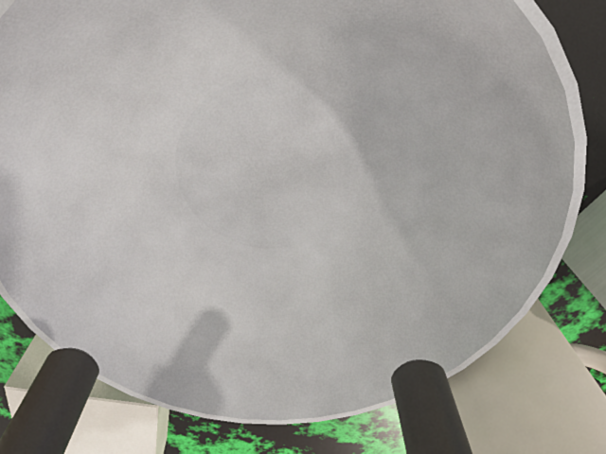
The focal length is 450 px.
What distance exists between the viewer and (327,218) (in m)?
0.202

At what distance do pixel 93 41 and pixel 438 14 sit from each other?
0.102 meters

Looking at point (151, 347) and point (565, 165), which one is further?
point (151, 347)

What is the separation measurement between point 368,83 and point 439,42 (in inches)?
1.30

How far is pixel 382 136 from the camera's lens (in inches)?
7.08

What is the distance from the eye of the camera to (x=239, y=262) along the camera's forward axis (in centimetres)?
21.1

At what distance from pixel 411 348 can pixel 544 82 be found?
0.375 ft

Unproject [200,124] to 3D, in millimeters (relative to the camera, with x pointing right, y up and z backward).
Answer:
(-41, 41, -175)

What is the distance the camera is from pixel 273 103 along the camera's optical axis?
0.564 ft

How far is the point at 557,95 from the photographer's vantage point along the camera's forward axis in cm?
12.2

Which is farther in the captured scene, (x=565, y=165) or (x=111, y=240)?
(x=111, y=240)

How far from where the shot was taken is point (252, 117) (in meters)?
0.175

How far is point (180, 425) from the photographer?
0.956 ft

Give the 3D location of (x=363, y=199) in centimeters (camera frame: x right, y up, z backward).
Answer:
(2.6, 1.2, -19.6)

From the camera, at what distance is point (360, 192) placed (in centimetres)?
19.5

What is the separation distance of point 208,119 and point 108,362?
107 mm
